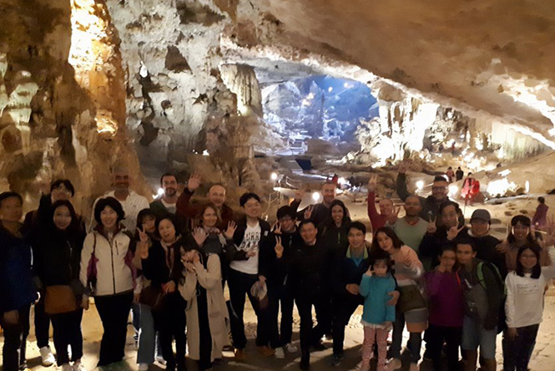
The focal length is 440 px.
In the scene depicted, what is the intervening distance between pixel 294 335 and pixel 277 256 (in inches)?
59.6

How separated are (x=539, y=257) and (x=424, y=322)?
1152 millimetres

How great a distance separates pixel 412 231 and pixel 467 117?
24505 mm

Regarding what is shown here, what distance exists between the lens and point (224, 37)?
1666 cm

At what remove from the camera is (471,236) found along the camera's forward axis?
13.5 ft

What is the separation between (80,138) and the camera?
27.0ft

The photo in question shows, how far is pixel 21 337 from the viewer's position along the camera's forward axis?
3922 millimetres

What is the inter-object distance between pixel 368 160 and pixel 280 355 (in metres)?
24.6

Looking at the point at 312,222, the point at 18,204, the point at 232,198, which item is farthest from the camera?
the point at 232,198

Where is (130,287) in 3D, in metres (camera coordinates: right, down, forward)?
(-1.31, 0.90, 3.96)

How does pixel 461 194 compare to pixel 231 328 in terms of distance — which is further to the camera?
pixel 461 194

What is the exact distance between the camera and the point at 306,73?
29661mm

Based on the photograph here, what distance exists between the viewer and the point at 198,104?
17501mm

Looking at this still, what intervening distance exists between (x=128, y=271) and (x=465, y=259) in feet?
9.74

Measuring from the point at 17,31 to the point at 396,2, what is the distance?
7.12m

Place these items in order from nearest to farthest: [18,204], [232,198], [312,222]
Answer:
[18,204] < [312,222] < [232,198]

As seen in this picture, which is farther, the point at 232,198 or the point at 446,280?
the point at 232,198

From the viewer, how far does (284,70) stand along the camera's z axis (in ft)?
96.5

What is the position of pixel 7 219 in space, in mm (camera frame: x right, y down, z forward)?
(-2167, 270, 3576)

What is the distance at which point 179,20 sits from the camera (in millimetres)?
14089

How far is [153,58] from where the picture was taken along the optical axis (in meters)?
16.0

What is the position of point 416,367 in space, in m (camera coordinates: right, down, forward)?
(1.31, 1.71, 4.13)
